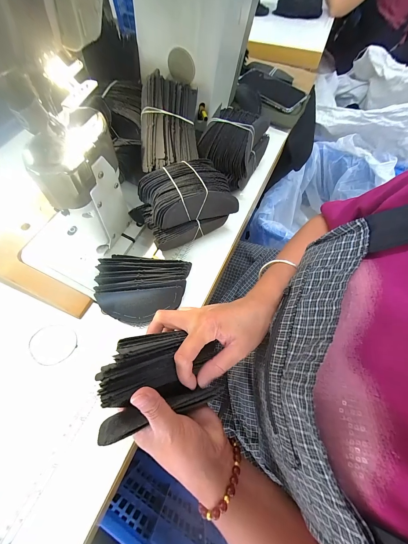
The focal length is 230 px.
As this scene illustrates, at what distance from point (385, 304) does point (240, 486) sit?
21.1 centimetres

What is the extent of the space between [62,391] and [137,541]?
12.28 inches

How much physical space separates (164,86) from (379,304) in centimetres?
39.6

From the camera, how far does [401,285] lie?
166 mm

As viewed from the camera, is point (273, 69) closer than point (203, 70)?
No

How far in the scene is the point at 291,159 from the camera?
55.9cm

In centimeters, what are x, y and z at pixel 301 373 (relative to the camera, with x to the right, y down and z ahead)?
(7.2, 7.6, 16.9)

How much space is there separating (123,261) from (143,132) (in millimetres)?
202

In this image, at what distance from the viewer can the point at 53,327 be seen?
329mm

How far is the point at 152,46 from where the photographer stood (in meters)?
0.362

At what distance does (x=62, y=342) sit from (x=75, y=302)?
0.190 feet

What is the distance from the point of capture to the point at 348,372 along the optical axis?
170mm

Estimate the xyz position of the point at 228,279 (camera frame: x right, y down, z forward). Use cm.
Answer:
(6.3, 2.0, 57.9)

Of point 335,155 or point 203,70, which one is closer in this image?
point 203,70

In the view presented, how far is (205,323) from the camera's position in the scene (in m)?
0.241

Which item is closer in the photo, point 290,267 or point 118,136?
point 290,267

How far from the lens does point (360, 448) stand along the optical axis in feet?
0.468

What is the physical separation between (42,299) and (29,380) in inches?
4.35

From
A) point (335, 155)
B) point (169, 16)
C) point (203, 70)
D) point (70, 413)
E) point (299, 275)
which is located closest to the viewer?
point (299, 275)

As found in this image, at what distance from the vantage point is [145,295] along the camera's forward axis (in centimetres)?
32.7

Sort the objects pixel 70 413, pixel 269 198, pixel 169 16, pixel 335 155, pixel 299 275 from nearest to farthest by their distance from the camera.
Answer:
pixel 299 275 < pixel 70 413 < pixel 169 16 < pixel 269 198 < pixel 335 155

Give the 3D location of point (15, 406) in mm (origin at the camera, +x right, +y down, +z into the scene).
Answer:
(-241, 171, 291)

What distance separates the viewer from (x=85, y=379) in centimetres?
30.2
